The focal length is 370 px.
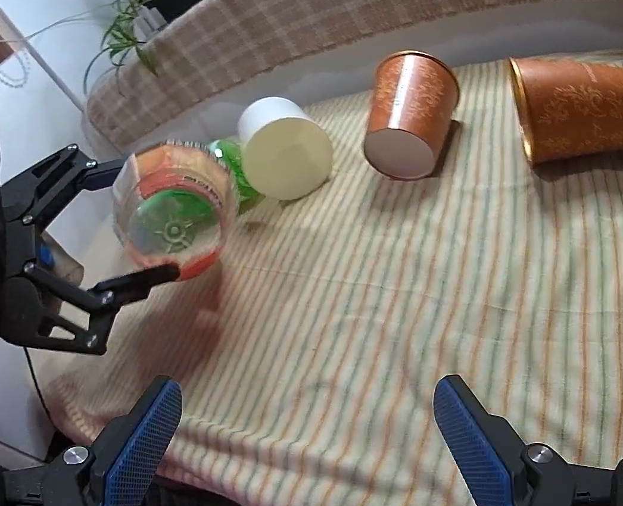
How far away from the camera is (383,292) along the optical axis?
8.17 inches

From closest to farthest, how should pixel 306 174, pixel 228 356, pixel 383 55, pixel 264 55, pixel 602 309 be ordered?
pixel 602 309 < pixel 228 356 < pixel 306 174 < pixel 383 55 < pixel 264 55

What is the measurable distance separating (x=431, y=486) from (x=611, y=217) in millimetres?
171

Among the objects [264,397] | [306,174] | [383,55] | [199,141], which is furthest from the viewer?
[199,141]

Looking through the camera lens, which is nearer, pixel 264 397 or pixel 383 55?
pixel 264 397

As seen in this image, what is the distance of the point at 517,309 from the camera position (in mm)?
158

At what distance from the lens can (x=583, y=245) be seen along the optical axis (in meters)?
0.16

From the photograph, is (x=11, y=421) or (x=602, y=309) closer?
(x=602, y=309)

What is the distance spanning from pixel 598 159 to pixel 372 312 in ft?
0.60

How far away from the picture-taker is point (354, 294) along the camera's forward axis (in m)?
0.22

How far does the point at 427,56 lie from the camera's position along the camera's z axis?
0.800ft

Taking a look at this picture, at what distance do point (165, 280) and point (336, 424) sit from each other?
131 mm

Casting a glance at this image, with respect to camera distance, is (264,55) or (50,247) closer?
(50,247)

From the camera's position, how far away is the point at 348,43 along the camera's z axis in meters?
0.38

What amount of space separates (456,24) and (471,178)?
0.716 feet

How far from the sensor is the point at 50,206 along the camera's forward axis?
0.21 m

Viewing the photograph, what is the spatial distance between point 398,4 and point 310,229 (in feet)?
0.88

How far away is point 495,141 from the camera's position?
9.58 inches

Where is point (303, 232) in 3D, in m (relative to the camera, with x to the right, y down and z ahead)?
(-0.006, -0.016, 0.281)

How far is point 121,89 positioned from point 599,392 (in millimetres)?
706

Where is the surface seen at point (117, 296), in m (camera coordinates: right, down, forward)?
(-0.116, 0.025, 0.196)

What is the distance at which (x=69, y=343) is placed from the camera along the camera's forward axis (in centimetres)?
17.3

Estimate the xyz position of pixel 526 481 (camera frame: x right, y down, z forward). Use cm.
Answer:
(4.8, 5.0, 5.9)
